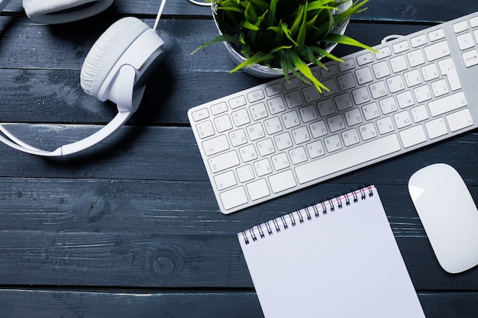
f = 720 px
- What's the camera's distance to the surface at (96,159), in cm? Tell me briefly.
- The camera is 75.5 cm from the surface at (96,159).
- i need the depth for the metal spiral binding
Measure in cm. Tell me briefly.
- Depth: 74.7 cm.
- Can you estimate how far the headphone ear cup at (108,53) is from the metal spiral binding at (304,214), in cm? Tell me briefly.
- About 25.5 cm apart.
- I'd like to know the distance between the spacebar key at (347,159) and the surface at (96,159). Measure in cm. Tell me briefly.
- roughly 26.0 cm
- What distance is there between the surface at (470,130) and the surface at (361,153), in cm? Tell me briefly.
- roughly 12.6 cm
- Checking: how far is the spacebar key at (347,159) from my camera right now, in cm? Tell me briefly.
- Close to 74.1 cm.
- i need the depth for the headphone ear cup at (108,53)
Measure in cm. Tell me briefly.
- Maybe 69.9 cm.
